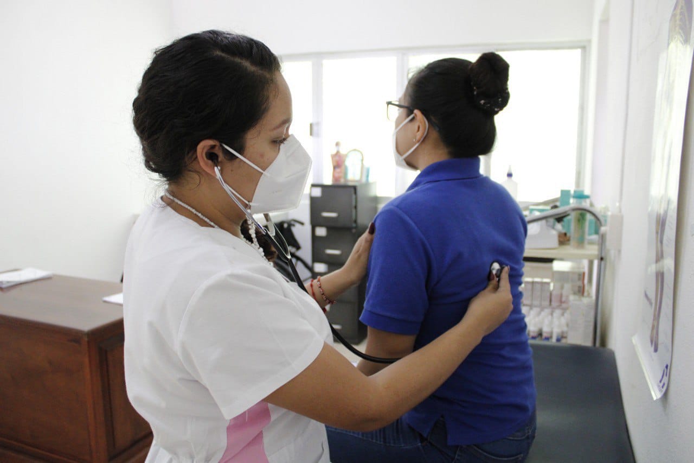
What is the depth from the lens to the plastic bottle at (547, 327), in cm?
227.3
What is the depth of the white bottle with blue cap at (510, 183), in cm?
335.7
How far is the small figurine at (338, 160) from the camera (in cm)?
414.5
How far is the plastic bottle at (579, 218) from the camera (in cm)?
229.7
